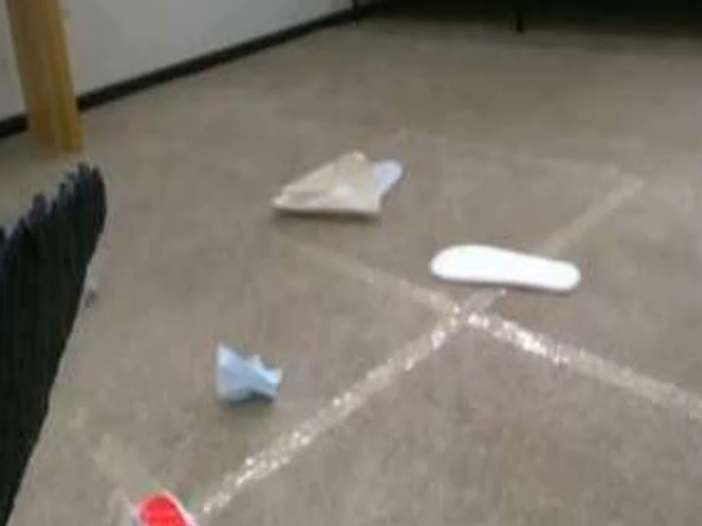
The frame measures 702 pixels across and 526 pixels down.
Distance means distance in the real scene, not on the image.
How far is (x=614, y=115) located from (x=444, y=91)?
58.3cm

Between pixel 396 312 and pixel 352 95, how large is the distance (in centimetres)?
128.7

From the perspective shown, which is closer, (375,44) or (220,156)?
(220,156)

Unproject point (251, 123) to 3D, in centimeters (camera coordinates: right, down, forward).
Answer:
(-30.9, -33.1, 236.3)

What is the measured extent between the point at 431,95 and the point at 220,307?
1.182 m

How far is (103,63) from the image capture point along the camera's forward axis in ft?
9.234

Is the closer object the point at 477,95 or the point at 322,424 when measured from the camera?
the point at 322,424

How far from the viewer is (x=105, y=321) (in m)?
1.405

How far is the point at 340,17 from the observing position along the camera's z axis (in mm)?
3568

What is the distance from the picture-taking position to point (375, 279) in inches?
55.15

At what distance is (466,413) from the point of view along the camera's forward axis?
1.040 metres

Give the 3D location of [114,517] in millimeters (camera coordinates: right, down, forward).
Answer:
(-275, 221, 900)

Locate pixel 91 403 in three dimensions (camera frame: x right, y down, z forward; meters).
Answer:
(-0.401, 0.161, 1.188)

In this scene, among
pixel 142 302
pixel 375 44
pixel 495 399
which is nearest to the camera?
pixel 495 399

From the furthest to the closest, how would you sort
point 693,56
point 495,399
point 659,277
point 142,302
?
point 693,56 > point 142,302 > point 659,277 > point 495,399

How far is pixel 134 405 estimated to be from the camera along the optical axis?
1163 mm

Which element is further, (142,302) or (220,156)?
(220,156)

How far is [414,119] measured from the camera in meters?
2.198

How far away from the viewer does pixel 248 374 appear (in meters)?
1.124

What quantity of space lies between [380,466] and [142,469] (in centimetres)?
32.3

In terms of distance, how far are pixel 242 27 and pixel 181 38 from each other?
0.299 metres

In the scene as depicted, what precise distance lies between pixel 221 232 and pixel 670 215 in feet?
3.044

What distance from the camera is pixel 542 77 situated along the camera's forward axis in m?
2.364
